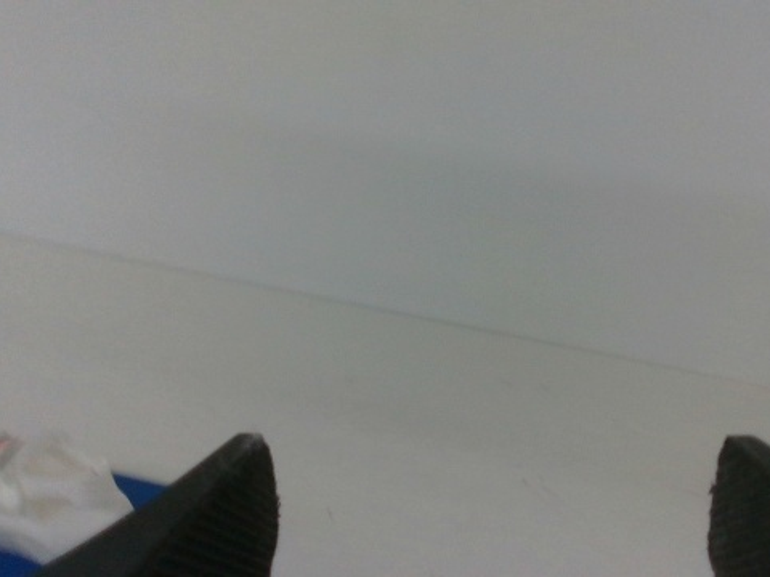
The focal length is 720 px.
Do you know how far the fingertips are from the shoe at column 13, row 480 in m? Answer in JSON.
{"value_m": 0.345}
